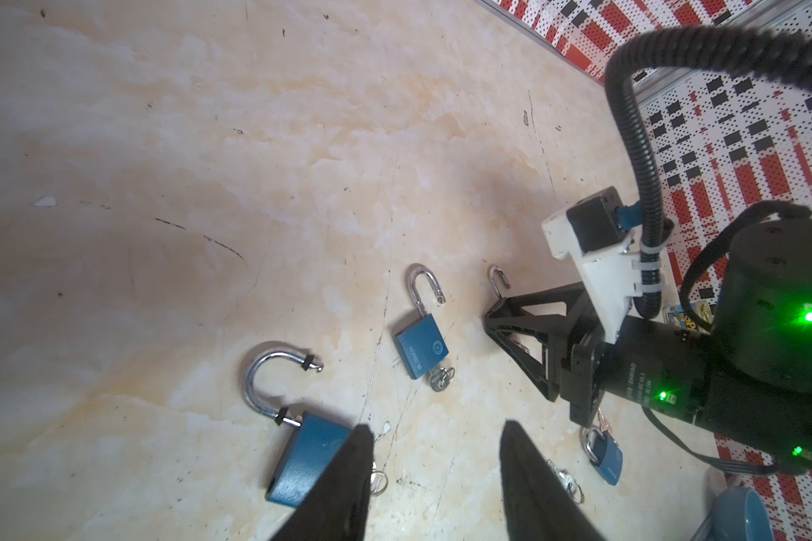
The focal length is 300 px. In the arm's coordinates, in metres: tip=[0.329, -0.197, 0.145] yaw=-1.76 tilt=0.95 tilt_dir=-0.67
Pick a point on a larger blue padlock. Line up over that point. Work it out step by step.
Larger blue padlock: pixel (317, 438)
Going straight down, the gripper lands at: (321, 412)
Gap right in the picture ≈ -0.005 m
Gap up in the picture ≈ -0.012 m
Picture right, in the arm's axes = (cos(yaw), sin(yaw)) = (cos(-1.76), sin(-1.76)) = (-0.188, -0.982)
Picture up, in the arm's axes = (-sin(yaw), cos(yaw)) = (0.982, -0.188)
Move = gap right × picture right + gap up × picture up = -0.005 × (-0.188, -0.982) + (-0.012) × (0.982, -0.188) = (-0.011, 0.007) m
Goal = tip + move = (0.329, -0.197) + (-0.011, 0.007) = (0.318, -0.190) m
Distance to move = √((-0.011)² + 0.007²) = 0.013 m
Lined up before moving (within 0.02 m)? 0.013 < 0.02, so yes
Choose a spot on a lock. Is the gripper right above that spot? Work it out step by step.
Lock: pixel (419, 341)
Going straight down, the gripper lands at: (321, 412)
Gap right in the picture ≈ 0.065 m
Gap up in the picture ≈ 0.045 m
Picture right, in the arm's axes = (cos(yaw), sin(yaw)) = (cos(-1.76), sin(-1.76)) = (-0.188, -0.982)
Picture up, in the arm's axes = (-sin(yaw), cos(yaw)) = (0.982, -0.188)
Move = gap right × picture right + gap up × picture up = 0.065 × (-0.188, -0.982) + 0.045 × (0.982, -0.188) = (0.032, -0.072) m
Goal = tip + move = (0.329, -0.197) + (0.032, -0.072) = (0.361, -0.269) m
Distance to move = √(0.032² + (-0.072)²) = 0.079 m
Lined up (within 0.02 m)? 0.079 ≥ 0.02, so no
